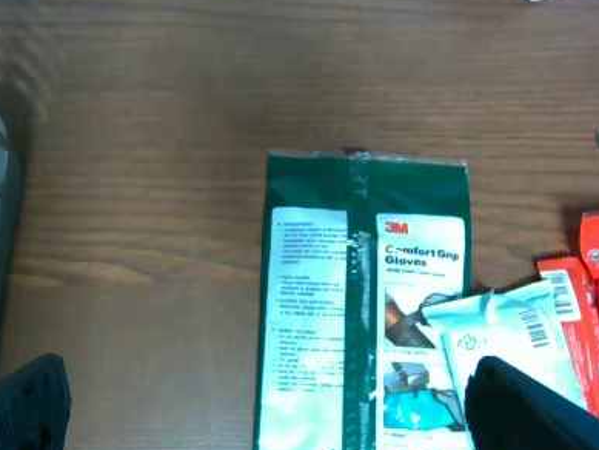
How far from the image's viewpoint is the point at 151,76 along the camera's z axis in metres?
0.368

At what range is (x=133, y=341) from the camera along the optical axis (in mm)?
323

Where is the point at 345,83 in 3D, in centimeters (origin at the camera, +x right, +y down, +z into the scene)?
(3.4, -10.5, 37.3)

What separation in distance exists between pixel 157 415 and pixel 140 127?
199 mm

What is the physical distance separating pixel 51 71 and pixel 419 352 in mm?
331

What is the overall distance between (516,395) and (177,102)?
1.085 feet

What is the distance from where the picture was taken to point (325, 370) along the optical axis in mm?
315

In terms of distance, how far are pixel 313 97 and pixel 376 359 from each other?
0.620 ft

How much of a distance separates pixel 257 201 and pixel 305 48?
0.126 metres

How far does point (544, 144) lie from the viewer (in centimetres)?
37.0

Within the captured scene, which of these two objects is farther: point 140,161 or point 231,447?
point 140,161

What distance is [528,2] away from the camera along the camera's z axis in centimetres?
39.7

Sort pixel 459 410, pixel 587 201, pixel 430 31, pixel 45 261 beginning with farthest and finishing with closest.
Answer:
1. pixel 430 31
2. pixel 587 201
3. pixel 45 261
4. pixel 459 410

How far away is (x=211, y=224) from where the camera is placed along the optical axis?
1.128ft

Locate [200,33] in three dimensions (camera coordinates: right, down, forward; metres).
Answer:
(-0.077, -0.149, 0.378)

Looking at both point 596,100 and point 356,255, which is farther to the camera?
point 596,100

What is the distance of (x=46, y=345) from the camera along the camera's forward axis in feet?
1.048

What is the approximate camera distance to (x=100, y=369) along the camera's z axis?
31.8 centimetres

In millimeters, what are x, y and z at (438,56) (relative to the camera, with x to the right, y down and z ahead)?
(104, -128, 382)

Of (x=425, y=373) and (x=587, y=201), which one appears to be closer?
(x=425, y=373)

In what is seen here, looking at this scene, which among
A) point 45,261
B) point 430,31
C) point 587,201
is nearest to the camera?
point 45,261

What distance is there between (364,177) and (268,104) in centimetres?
8.9

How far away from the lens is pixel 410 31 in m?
0.386
